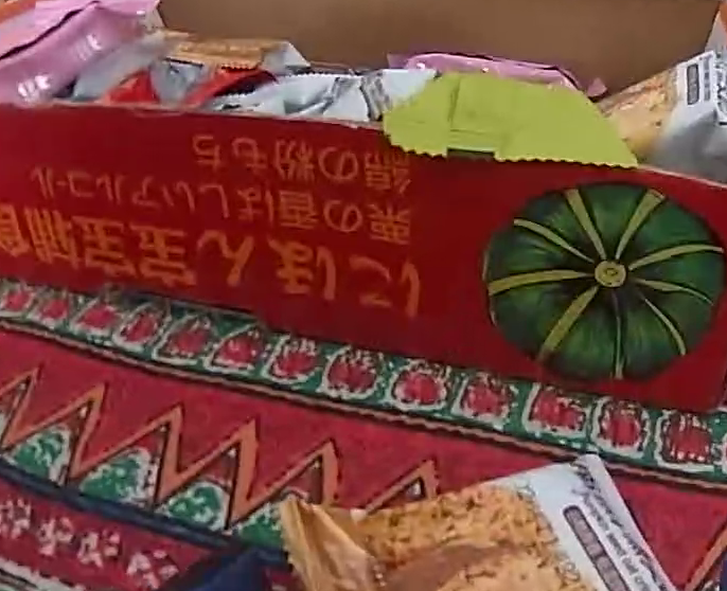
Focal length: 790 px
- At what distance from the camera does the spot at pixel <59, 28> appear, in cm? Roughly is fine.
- roughly 27 cm
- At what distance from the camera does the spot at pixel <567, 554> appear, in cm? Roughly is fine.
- roughly 13 cm
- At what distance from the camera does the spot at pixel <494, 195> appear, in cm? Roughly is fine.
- roughly 18 cm
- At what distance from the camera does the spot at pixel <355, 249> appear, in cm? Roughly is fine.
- roughly 20 cm
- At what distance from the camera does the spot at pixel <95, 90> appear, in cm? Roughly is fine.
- roughly 29 cm
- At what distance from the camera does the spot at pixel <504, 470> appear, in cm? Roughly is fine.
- roughly 19 cm
